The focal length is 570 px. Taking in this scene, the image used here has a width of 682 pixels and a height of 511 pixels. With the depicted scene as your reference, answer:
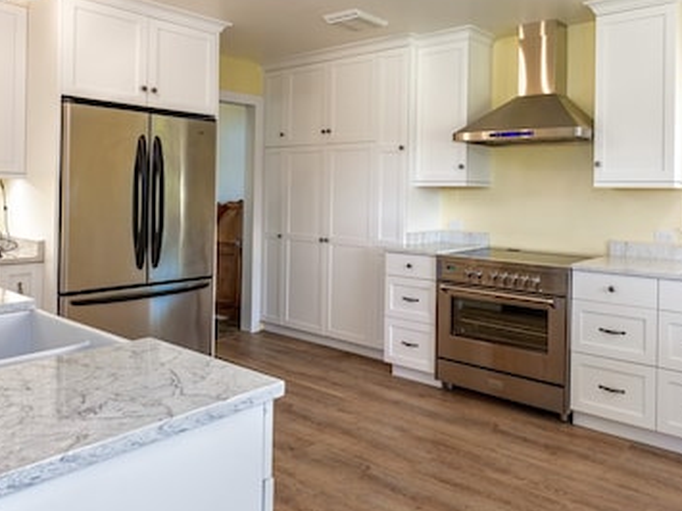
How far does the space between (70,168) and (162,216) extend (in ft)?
1.85

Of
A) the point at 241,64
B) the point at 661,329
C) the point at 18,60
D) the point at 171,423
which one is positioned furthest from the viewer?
the point at 241,64

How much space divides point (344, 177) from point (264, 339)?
1584 mm

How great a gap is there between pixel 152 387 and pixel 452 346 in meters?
2.60

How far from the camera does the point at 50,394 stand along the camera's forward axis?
4.02ft

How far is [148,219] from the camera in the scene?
148 inches

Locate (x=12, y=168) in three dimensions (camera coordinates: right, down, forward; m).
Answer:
(-1.89, -0.54, 3.78)

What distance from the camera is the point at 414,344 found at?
12.7ft

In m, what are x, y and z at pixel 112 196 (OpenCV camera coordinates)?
(-1.29, -0.36, 3.62)

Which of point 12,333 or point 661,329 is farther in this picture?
point 661,329

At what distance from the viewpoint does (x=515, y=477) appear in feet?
8.51

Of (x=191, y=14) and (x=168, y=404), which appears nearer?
(x=168, y=404)

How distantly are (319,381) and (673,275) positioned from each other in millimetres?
2353

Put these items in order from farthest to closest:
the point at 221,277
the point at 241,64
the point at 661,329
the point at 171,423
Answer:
the point at 221,277
the point at 241,64
the point at 661,329
the point at 171,423

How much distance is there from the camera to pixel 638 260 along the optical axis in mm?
3138

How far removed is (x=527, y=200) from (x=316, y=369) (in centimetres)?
192

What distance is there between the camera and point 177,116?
3887 mm

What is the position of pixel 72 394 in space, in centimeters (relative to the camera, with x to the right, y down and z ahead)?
(-49, 25, 122)

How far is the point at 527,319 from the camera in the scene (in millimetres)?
3226

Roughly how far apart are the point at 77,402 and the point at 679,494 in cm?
239

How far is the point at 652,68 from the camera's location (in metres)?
2.81

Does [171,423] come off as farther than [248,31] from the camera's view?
No

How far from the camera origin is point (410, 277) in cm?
387
